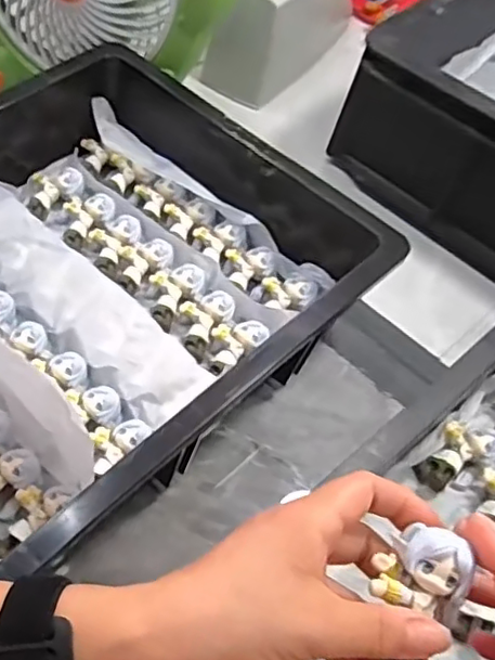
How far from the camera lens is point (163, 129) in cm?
57.7

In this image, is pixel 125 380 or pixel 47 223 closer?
pixel 125 380

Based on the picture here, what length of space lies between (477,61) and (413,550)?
62.5cm

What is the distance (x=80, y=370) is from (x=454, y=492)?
0.272 meters

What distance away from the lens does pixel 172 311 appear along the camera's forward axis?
1.592ft

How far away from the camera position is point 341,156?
656mm

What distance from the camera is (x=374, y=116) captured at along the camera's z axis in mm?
611

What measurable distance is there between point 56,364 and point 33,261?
0.092m

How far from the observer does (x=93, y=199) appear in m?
0.524

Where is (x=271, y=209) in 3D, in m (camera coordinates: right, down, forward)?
(0.013, -0.096, 0.578)

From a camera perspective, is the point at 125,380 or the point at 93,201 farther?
the point at 93,201

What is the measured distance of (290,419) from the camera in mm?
485

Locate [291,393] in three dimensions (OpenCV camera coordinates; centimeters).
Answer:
(2.9, 5.1, 50.1)

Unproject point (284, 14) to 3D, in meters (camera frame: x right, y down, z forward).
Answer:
(0.023, -0.273, 0.644)

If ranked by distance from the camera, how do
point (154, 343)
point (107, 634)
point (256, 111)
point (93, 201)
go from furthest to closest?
point (256, 111) → point (93, 201) → point (154, 343) → point (107, 634)

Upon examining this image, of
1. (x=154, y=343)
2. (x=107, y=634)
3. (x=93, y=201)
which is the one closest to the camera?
(x=107, y=634)

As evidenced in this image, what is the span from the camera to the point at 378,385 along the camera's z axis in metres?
0.524

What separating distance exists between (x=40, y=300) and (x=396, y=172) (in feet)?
1.114

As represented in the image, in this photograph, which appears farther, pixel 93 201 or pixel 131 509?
pixel 93 201

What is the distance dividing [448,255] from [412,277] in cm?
4.5

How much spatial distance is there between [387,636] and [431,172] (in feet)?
1.476

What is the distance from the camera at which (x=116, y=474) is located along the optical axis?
0.328 meters

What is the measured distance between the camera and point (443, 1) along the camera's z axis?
2.067 ft
